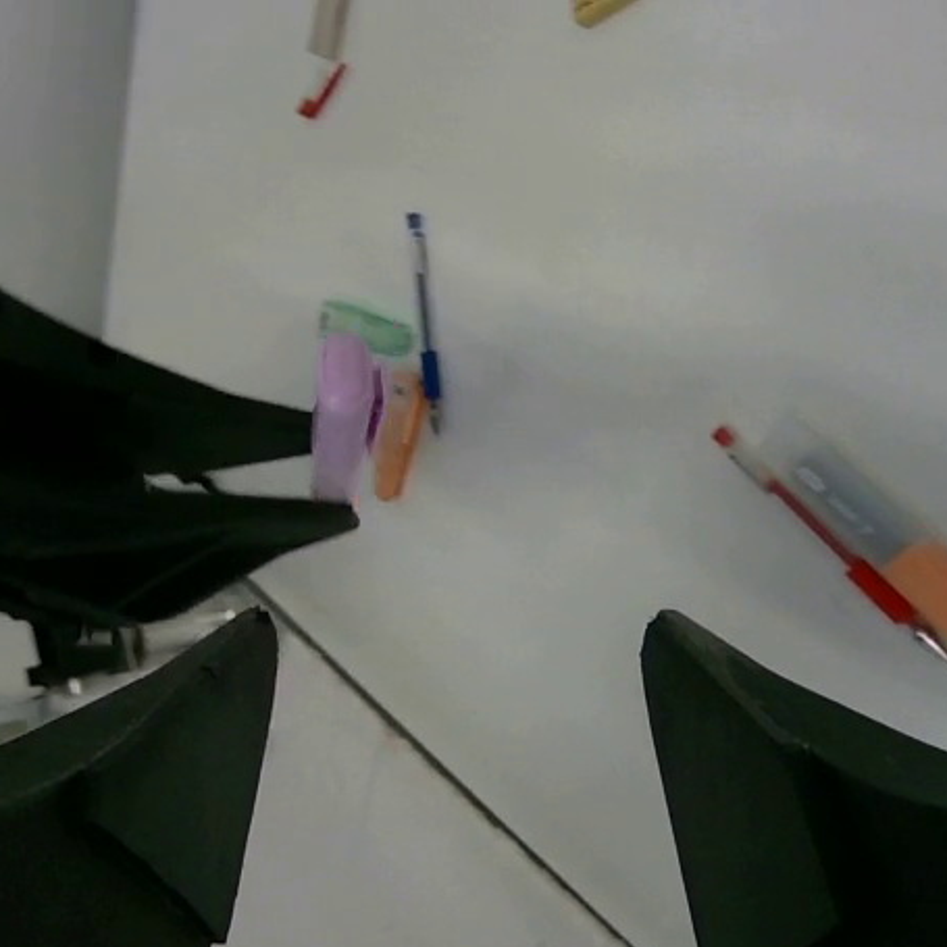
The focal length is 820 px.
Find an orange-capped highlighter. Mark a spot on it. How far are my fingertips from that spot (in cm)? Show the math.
Where the fingertips would meet: pixel (459, 624), depth ≈ 14.9 cm
Orange-capped highlighter: pixel (406, 406), depth ≈ 50.8 cm
Ahead = object depth - fingertip depth = 50.8 - 14.9 = 35.9 cm
Right of the fingertips ≈ -3.9 cm
Down from the fingertips ≈ -8.3 cm
Total distance = sqrt(ahead^2 + right^2 + down^2) = sqrt(35.9^2 + (-3.9)^2 + (-8.3)^2) = 37.1 cm
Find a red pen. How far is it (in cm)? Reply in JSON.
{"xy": [864, 577], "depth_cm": 33.8}
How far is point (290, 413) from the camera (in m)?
0.261
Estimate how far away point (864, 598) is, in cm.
34.4
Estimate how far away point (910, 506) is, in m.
0.328
